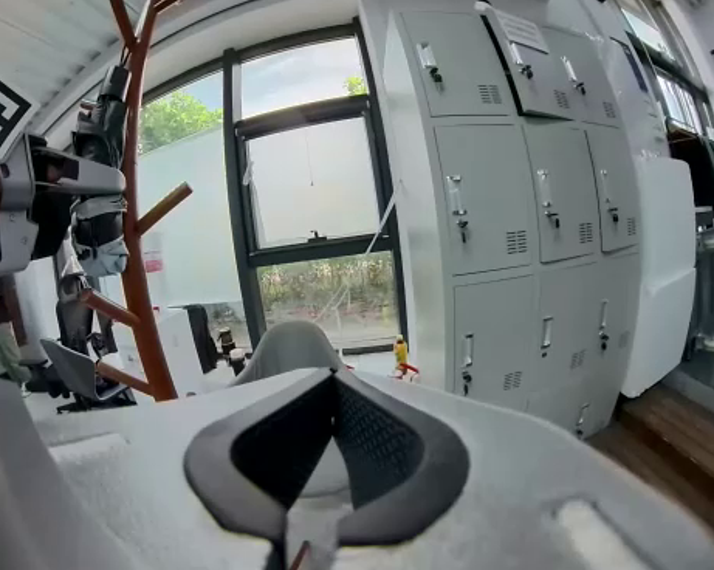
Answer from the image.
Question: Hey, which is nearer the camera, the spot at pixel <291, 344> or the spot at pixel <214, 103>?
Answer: The spot at pixel <291, 344>

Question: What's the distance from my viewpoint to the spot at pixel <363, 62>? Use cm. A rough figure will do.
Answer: Approximately 106cm

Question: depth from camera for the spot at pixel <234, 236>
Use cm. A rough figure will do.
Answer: Approximately 129cm

